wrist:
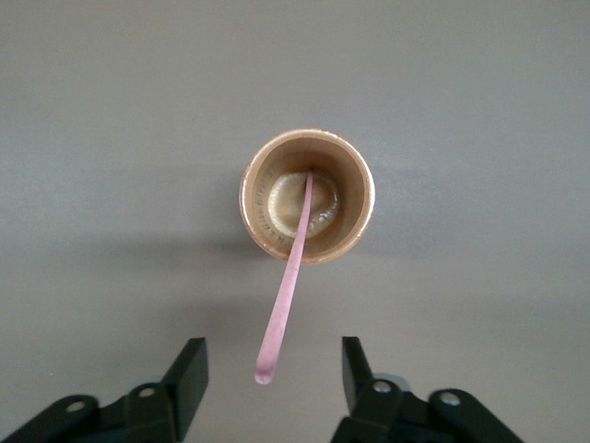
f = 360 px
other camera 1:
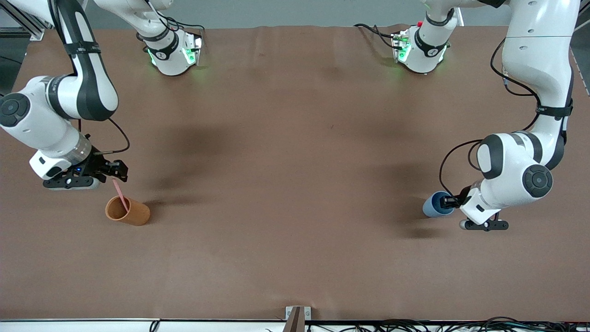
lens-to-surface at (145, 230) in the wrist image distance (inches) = 13.5
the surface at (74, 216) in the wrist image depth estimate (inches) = 13.4
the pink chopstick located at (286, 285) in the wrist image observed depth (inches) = 7.5
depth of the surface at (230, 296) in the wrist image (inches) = 13.5
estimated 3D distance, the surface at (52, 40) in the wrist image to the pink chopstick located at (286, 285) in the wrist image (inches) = 13.5
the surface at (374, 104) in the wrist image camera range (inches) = 13.3
